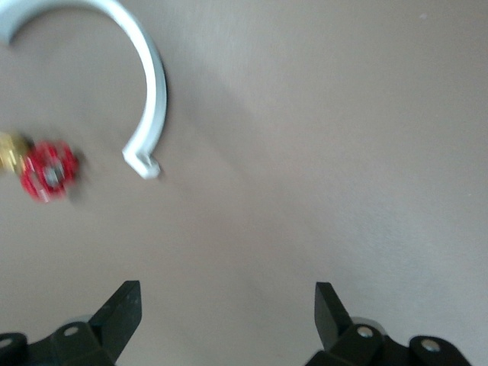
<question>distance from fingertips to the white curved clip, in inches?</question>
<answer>5.8</answer>
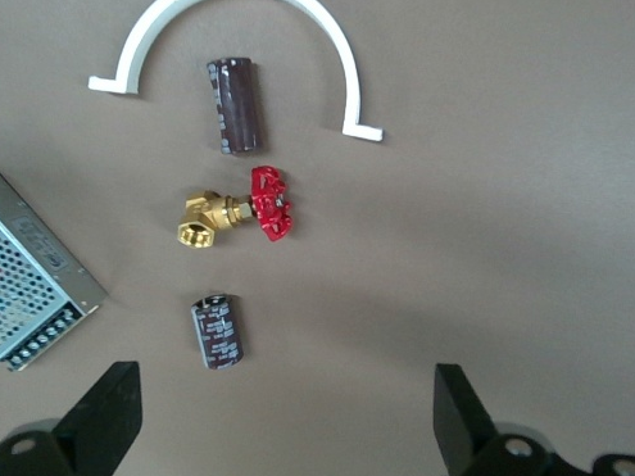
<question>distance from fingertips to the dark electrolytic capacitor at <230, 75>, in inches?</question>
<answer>8.7</answer>
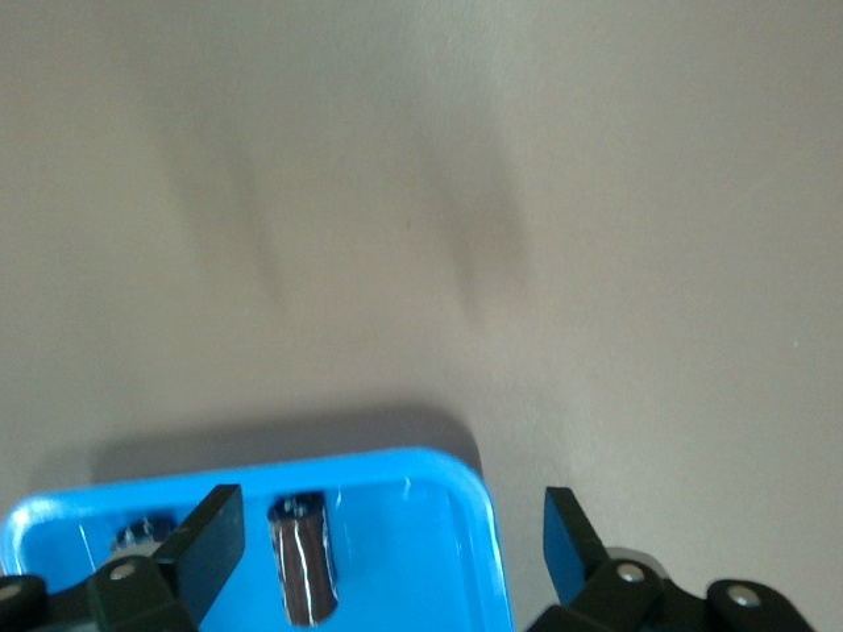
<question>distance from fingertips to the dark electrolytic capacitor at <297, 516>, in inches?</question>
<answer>4.3</answer>
